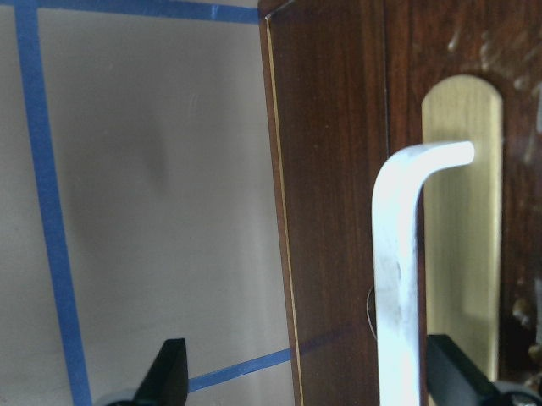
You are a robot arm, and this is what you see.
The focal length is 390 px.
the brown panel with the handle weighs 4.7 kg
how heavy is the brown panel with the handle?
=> 4.7 kg
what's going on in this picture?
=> a gripper is near a pale bent handle on a dark brown wooden panel, with a grey surface marked with blue lines beside it.
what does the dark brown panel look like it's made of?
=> it looks like it's made of wood.
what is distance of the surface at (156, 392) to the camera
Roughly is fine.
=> Approx. 111 mm
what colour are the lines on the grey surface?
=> blue
